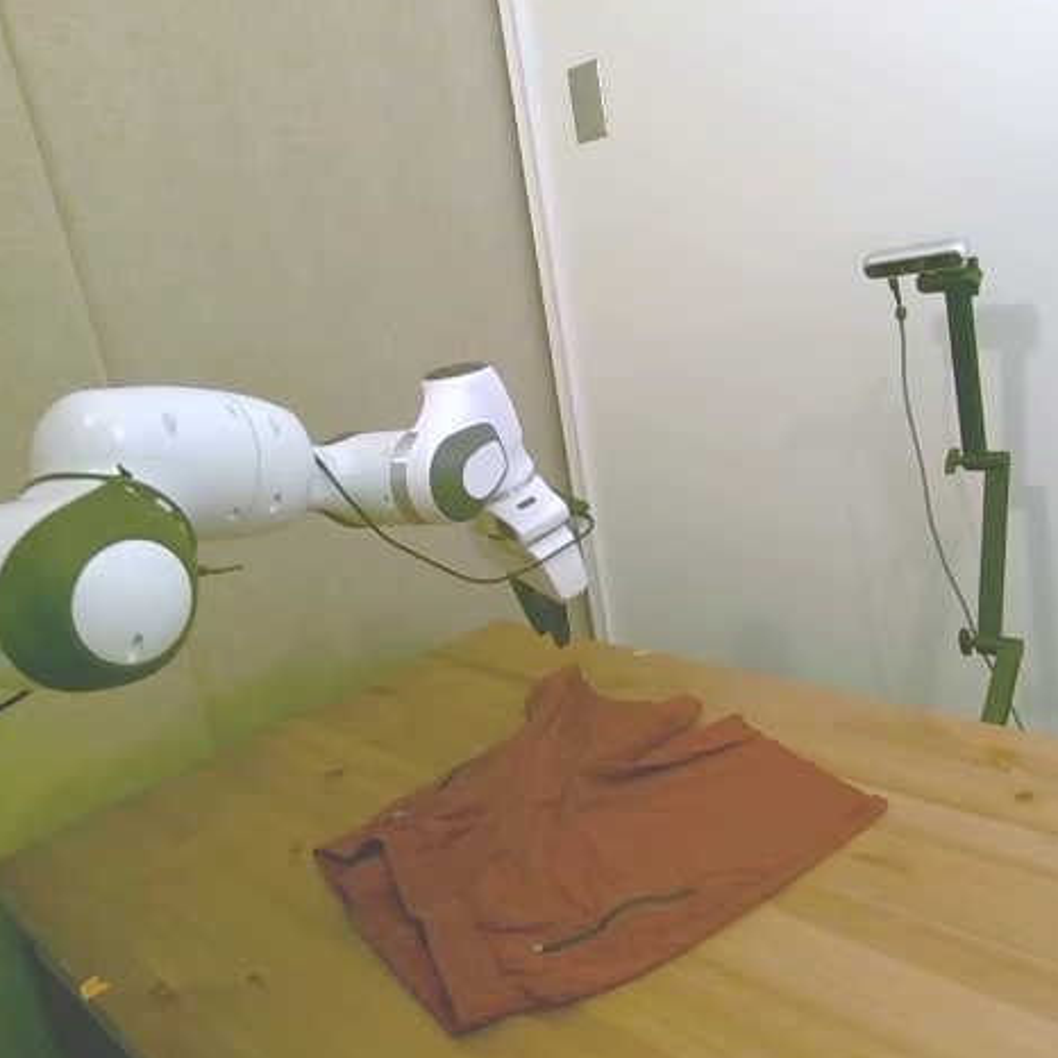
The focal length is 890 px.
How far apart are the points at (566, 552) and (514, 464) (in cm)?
10.8
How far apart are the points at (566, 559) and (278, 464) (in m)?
0.362
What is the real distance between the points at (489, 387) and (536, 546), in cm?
16.9
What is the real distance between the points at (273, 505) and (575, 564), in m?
0.366
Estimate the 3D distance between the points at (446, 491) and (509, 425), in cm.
12.4
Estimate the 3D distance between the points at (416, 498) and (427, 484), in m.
0.021
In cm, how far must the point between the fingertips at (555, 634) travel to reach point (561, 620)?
4.2
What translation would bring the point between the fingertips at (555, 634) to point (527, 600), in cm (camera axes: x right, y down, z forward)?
-3.1, -4.3, -1.7
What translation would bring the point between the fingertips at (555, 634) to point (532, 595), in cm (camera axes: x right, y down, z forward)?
-2.5, -4.8, -1.7
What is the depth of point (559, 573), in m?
0.926
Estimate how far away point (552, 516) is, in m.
0.918
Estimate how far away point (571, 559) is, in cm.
93.1
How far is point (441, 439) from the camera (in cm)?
83.3
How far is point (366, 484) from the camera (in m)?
0.852
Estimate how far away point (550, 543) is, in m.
0.921
